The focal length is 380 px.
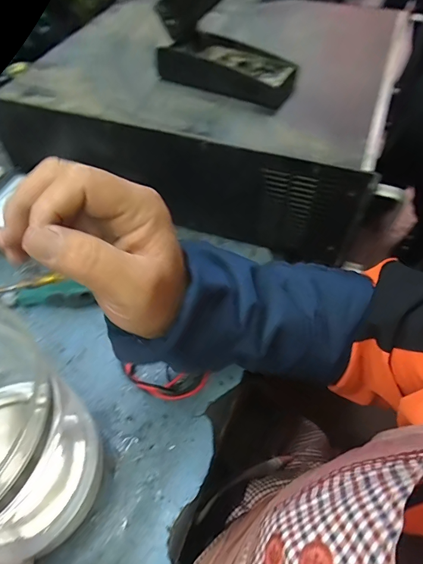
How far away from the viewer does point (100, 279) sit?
19.8 cm

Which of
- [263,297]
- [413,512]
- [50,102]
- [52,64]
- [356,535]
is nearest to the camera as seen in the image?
[356,535]

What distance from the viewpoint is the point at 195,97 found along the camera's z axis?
0.462 m

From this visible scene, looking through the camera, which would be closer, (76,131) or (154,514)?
(154,514)

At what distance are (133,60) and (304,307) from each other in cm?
42.7

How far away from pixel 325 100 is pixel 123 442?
0.457 m

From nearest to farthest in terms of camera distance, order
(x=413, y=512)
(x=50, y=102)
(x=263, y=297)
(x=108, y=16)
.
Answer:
(x=413, y=512), (x=263, y=297), (x=50, y=102), (x=108, y=16)

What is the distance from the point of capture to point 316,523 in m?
0.170

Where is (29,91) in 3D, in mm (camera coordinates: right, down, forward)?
(-228, -236, 482)

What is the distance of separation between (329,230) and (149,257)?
29.0 centimetres

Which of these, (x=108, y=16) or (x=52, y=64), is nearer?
(x=52, y=64)

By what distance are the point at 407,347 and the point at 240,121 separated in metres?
0.297

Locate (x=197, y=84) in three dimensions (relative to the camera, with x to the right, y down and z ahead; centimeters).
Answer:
(-1.7, -23.8, 48.0)

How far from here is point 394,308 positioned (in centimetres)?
33.3

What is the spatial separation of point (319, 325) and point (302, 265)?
0.215ft

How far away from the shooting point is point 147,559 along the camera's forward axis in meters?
0.300

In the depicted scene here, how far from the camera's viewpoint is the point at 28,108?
0.471 meters

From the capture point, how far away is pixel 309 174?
1.340ft

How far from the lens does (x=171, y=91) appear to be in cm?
46.9

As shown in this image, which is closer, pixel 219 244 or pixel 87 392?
pixel 87 392

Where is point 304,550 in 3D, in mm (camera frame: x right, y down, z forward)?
(41, 119, 163)

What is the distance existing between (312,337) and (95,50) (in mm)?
506

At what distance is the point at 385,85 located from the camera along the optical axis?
1.540ft
